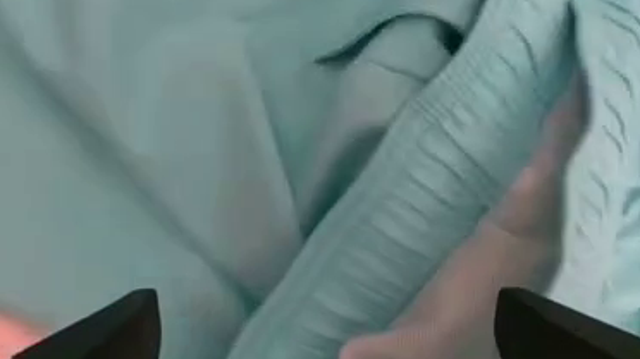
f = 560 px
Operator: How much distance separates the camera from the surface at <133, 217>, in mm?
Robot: 189
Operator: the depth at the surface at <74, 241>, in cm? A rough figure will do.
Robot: 18
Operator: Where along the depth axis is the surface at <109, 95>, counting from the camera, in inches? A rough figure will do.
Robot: 7
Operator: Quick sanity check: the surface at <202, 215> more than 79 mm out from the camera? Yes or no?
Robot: Yes.
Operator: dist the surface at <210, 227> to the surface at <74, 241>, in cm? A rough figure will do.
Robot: 5
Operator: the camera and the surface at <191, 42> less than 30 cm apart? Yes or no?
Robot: Yes.
